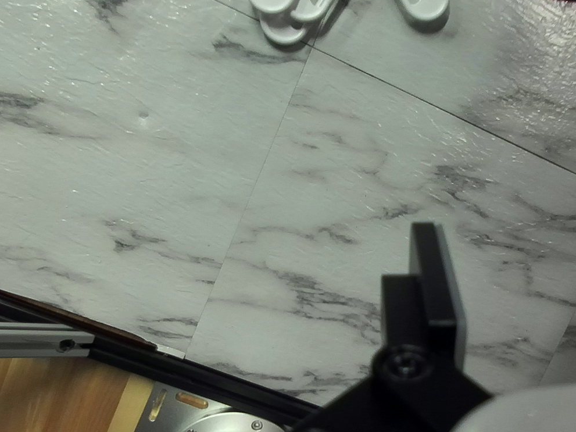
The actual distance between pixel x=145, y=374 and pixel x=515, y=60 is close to 406 mm.
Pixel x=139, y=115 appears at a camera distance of 503 mm.
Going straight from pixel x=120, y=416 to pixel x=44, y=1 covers 337 mm.
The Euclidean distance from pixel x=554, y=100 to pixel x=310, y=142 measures 211 mm.
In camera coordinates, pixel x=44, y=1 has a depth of 488 mm.
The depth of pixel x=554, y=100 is 511 mm.
